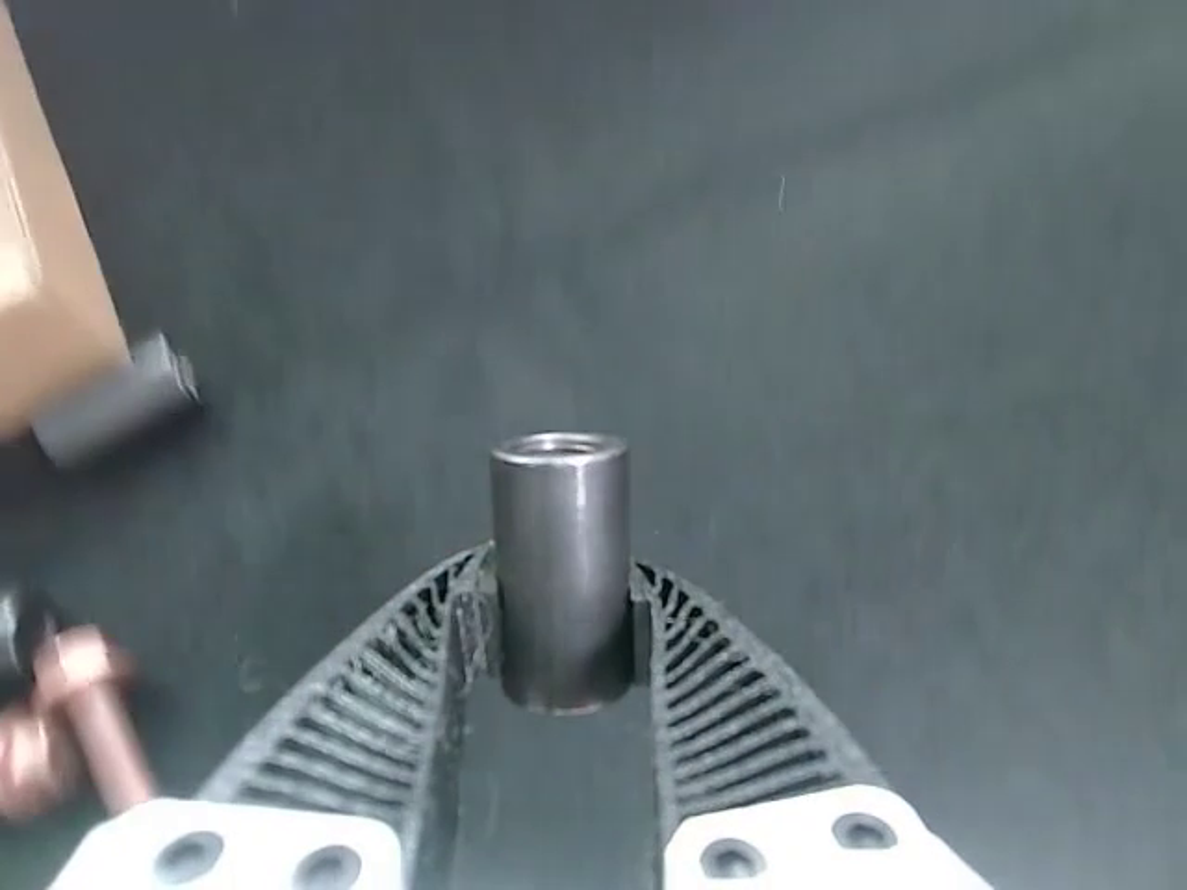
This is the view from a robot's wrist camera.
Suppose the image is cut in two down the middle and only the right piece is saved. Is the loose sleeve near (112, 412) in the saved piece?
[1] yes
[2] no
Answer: [2]
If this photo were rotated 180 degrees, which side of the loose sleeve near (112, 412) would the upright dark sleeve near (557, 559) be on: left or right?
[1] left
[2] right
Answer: [1]
